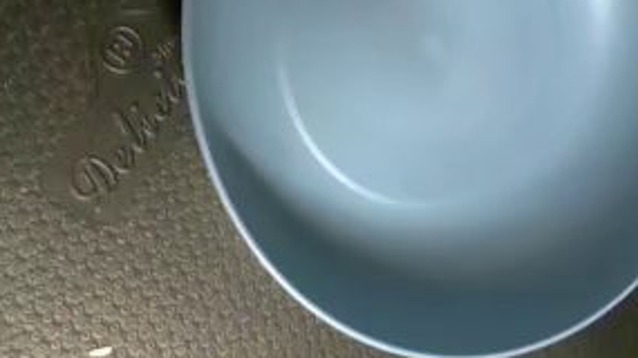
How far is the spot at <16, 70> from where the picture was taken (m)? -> Approx. 0.213m
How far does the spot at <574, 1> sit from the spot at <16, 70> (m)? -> Approx. 0.203m
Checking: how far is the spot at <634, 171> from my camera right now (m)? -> Approx. 0.270m
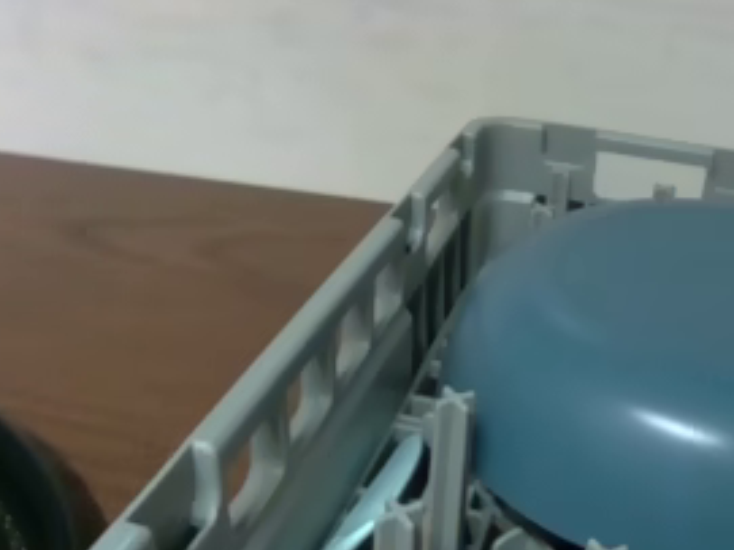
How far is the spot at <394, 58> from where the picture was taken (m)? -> Approx. 0.593m
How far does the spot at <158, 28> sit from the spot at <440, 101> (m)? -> Approx. 0.197m
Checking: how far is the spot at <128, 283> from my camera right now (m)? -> Approx. 0.530m
